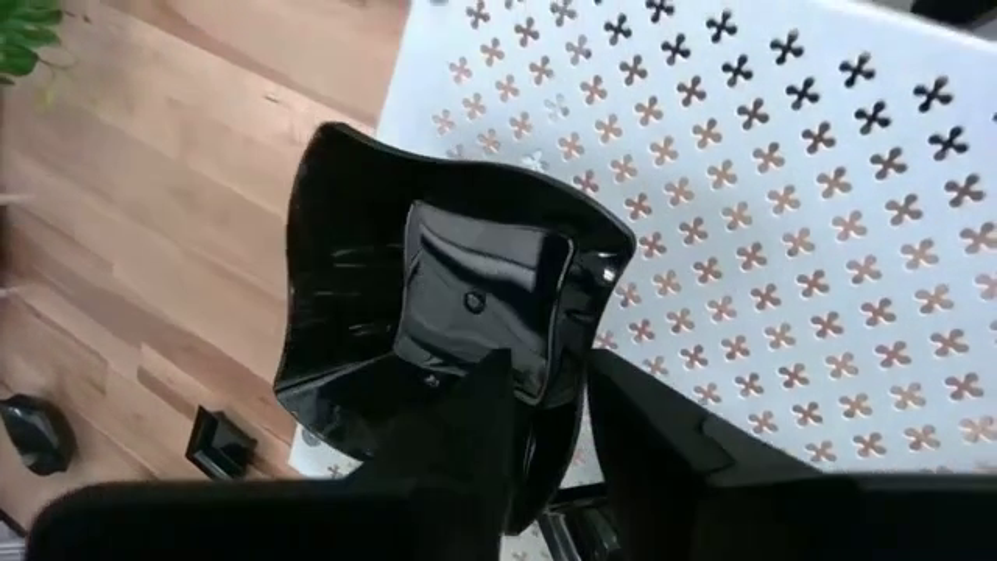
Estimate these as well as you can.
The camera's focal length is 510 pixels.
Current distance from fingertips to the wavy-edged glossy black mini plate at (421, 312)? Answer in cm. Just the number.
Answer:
4.3
